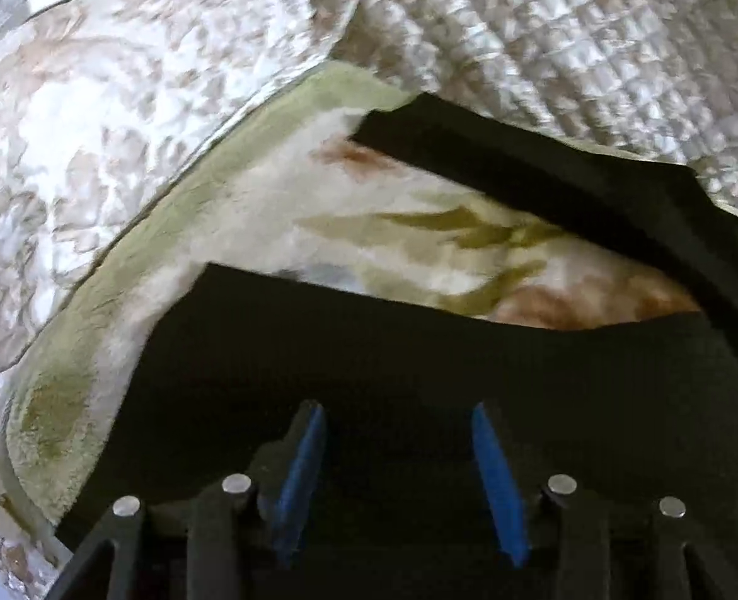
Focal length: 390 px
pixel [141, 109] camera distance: 20.0 centimetres
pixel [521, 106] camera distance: 37.3 centimetres
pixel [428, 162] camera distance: 27.7 centimetres
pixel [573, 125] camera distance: 36.8 centimetres
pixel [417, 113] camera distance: 32.2 centimetres
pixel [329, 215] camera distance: 22.9 centimetres
